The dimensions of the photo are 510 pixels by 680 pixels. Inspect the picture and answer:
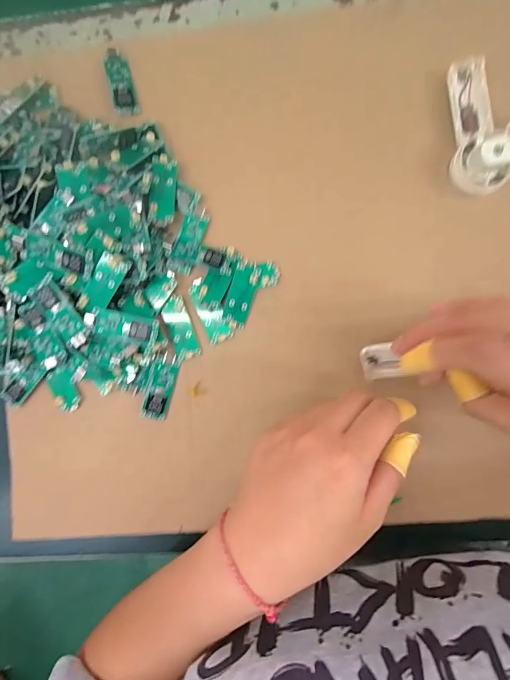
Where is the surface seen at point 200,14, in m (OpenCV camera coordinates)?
(-0.044, -0.264, 0.285)

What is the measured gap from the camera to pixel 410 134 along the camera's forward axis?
0.897 ft

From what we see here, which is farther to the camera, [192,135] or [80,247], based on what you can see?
[192,135]

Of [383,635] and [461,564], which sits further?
[461,564]

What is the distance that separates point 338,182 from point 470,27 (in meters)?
0.146

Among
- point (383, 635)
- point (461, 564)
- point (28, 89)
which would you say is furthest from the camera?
point (28, 89)

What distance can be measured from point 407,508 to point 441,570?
0.146 ft

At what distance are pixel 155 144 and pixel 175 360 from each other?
0.556ft

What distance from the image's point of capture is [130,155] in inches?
10.24

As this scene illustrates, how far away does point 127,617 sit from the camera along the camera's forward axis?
0.244 meters

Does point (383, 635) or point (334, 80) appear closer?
point (383, 635)

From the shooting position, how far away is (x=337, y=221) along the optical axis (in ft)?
0.995

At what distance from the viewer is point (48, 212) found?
245 mm

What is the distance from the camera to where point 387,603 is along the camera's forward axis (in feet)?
0.658

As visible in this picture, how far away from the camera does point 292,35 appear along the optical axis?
281 mm

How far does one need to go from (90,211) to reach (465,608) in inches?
12.90

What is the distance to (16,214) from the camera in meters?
0.256

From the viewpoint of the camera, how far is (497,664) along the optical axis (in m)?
0.163

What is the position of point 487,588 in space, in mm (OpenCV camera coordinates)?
(132, 141, 200)

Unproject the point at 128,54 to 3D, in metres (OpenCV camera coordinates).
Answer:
(-0.101, -0.230, 0.283)

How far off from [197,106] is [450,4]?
0.209m

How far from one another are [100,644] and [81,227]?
28.7 cm

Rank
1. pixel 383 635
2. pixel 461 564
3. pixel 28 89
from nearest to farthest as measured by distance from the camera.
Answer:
pixel 383 635 → pixel 461 564 → pixel 28 89
